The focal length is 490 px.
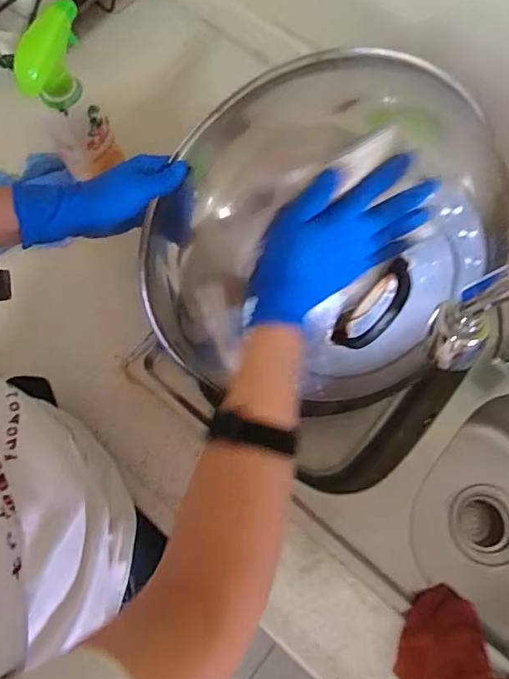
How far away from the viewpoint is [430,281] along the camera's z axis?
0.498m

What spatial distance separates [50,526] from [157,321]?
0.252 metres

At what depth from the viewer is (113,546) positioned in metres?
0.429

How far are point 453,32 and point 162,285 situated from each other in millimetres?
411

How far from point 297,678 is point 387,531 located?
2.797 feet

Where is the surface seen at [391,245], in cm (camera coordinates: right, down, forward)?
(12.4, -8.5, 43.8)

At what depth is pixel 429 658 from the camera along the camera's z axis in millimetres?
498

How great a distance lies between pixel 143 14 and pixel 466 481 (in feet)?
2.921

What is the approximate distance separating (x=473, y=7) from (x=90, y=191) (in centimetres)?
42.4

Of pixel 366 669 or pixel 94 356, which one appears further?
pixel 94 356

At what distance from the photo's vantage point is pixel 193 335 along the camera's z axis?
0.554 metres

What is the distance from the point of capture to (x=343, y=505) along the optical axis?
0.568m

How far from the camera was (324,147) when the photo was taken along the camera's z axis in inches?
15.58

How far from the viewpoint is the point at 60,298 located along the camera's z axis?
71.6cm

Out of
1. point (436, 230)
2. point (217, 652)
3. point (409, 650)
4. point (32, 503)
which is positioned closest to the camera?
point (217, 652)

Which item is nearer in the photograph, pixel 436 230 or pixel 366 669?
pixel 436 230

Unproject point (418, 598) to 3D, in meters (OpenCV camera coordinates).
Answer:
(0.177, 0.278, 0.541)

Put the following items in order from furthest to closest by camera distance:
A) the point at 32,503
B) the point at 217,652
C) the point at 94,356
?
1. the point at 94,356
2. the point at 32,503
3. the point at 217,652

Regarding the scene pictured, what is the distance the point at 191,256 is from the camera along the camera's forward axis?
1.664 ft

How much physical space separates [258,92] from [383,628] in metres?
0.554

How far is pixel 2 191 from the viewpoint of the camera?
0.413 m

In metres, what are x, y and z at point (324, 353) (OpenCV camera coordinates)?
(0.073, 0.014, 0.511)

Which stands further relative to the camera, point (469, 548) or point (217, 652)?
point (469, 548)
